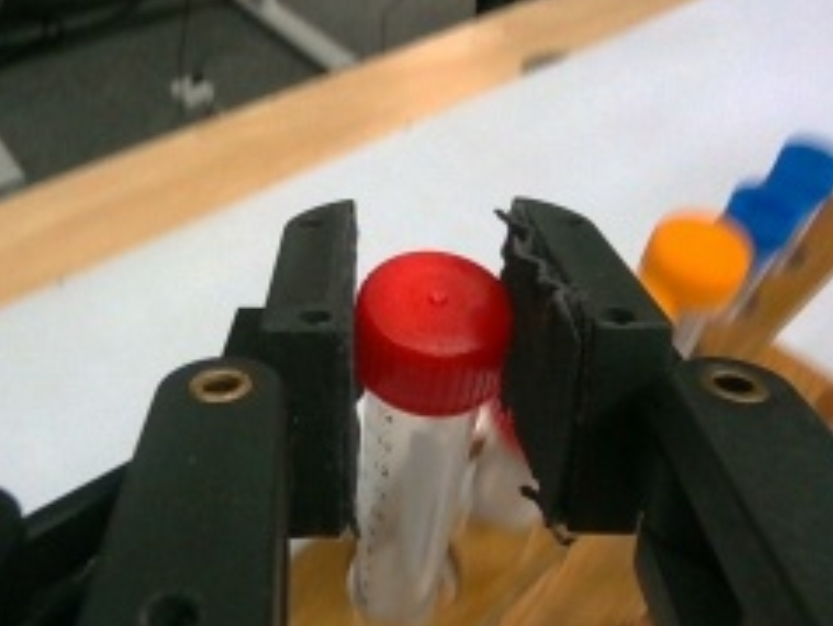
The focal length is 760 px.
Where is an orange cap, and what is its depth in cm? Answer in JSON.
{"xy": [701, 264], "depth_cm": 16.0}
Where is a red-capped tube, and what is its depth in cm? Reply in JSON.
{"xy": [432, 330], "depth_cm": 8.6}
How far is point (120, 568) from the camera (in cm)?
4.9
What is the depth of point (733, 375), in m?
0.07
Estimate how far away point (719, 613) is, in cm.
6.3
